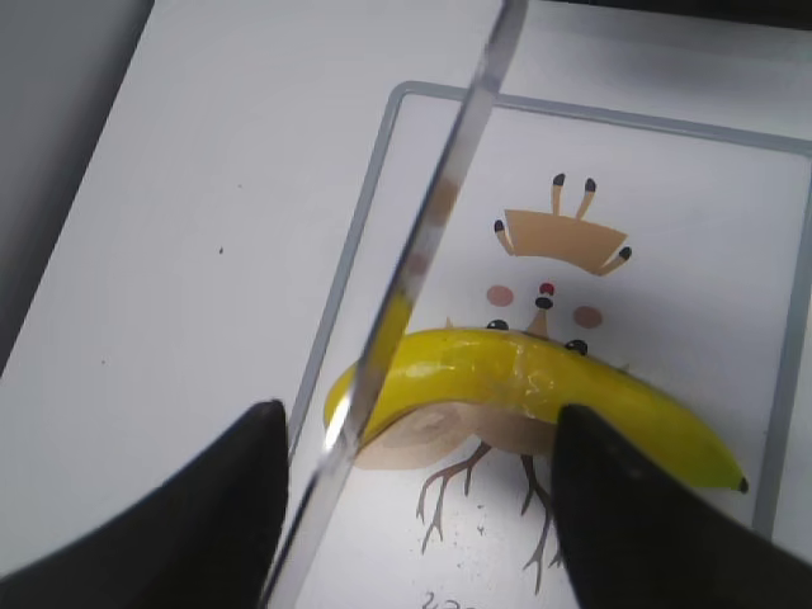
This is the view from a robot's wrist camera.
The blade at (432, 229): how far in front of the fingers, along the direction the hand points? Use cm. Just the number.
19.8
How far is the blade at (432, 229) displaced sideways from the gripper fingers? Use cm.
right 0.8
